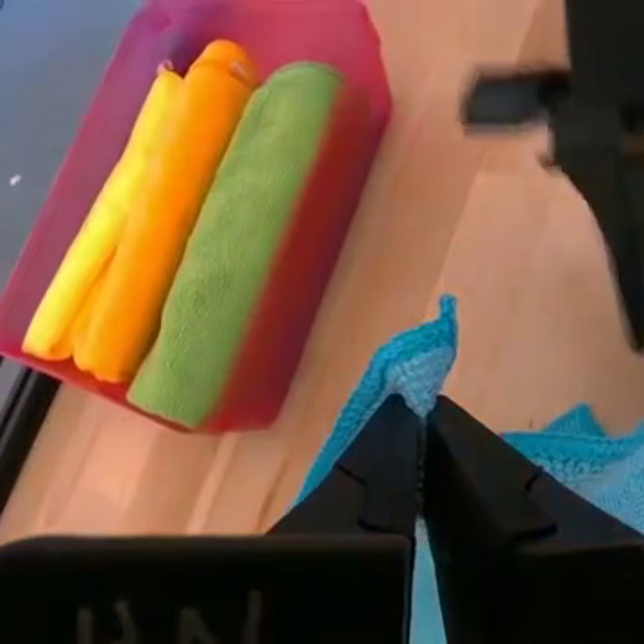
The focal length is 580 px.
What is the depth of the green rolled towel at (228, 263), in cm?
31.1
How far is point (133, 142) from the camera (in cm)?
38.2
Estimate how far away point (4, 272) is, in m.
1.80
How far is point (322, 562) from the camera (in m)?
0.04
